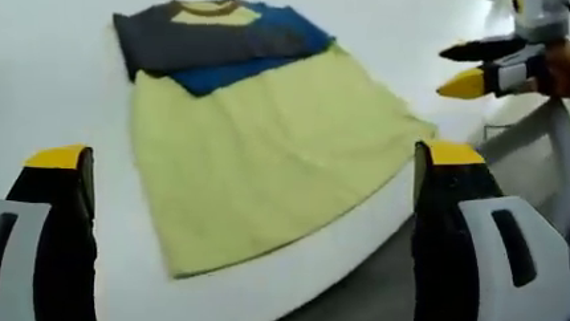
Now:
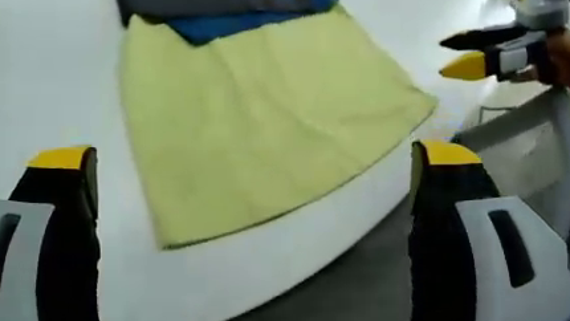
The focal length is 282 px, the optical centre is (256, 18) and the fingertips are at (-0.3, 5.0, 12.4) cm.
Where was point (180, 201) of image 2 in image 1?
[188, 236]
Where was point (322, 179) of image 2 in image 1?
[322, 211]
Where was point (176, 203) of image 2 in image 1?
[185, 238]
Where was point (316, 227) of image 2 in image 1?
[316, 255]
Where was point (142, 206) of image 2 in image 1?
[153, 240]
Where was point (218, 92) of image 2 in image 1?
[221, 139]
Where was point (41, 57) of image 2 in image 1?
[55, 112]
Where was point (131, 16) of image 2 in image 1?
[137, 72]
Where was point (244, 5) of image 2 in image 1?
[243, 53]
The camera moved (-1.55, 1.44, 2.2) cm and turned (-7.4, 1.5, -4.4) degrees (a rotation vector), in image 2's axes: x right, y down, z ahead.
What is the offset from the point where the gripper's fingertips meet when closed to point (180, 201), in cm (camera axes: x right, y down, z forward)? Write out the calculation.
Match in image 1: (188, 236)
Lens distortion: too large to triangulate
Depth: about 16.5 cm
Right of the camera: about -5.4 cm
Down from the camera: about 13.1 cm
Offset = (right, down, depth) - fingertips = (-5.4, 13.1, 16.5) - (-0.3, 5.0, 12.4) = (-5.1, 8.1, 4.1) cm
Would the fingertips close on that exact spot? no
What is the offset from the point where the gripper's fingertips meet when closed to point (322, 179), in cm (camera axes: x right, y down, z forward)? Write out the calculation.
Match in image 1: (322, 211)
Lens distortion: large, but it mostly cancels out here
Corrected for the turn = (322, 211) rotated by (7.4, -1.5, 4.4) degrees = (297, 165)
Parallax in x = 297 - 322 = -25 px
Pixels from centre = 297 - 256 = 41 px
Depth = (focal length * move right - pixels from centre * move ahead) / parallax = (282 * (-1.55) - 41 * 2.2) / (-25) = (-437.1 - 90.2) / (-25) = -527.3 / (-25) = 21.1 cm
Right of the camera: about 5.7 cm
Down from the camera: about 14.0 cm
Offset = (right, down, depth) - fingertips = (5.7, 14.0, 21.1) - (-0.3, 5.0, 12.4) = (6.0, 9.0, 8.7) cm
Would the fingertips close on that exact spot? no
